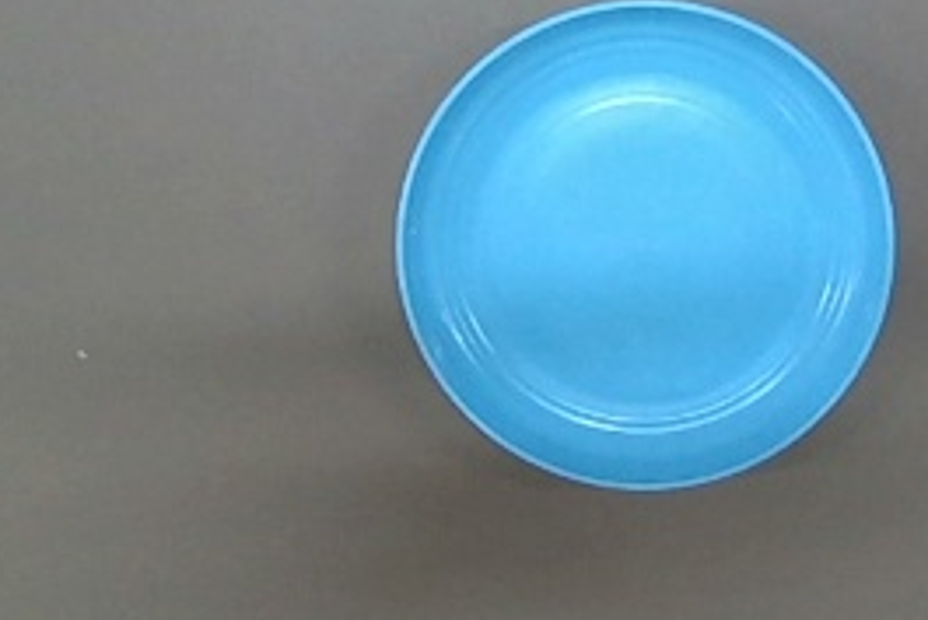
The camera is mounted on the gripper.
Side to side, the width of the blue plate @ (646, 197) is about 20 cm.
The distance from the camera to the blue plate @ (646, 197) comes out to 56 cm.
